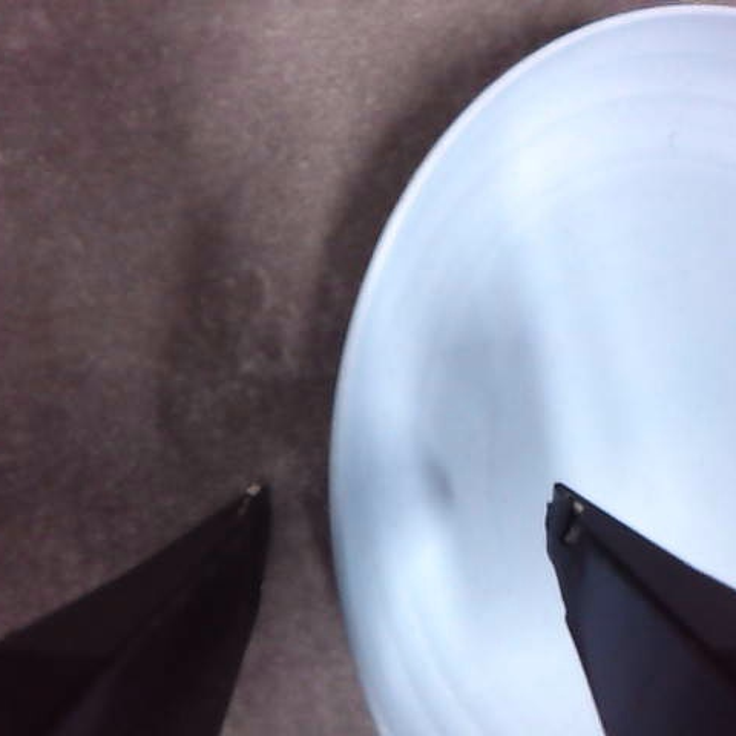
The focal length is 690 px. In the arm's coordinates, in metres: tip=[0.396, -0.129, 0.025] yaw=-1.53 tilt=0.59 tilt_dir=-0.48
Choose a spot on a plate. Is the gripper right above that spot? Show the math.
Plate: pixel (644, 305)
Going straight down, the gripper lands at: (395, 507)
Gap right in the picture ≈ 0.063 m
Gap up in the picture ≈ 0.046 m
Picture right, in the arm's axes = (cos(yaw), sin(yaw)) = (cos(-1.53), sin(-1.53)) = (0.041, -0.999)
Picture up, in the arm's axes = (-sin(yaw), cos(yaw)) = (0.999, 0.041)
Move = gap right * picture right + gap up * picture up = 0.063 * (0.041, -0.999) + 0.046 * (0.999, 0.041) = (0.049, -0.061) m
Target = tip + move = (0.396, -0.129) + (0.049, -0.061) = (0.445, -0.190) m
Length of the move = sqrt(0.049^2 + (-0.061)^2) = 0.078 m
Lined up (within 0.02 m)? 0.078 >= 0.02, so no
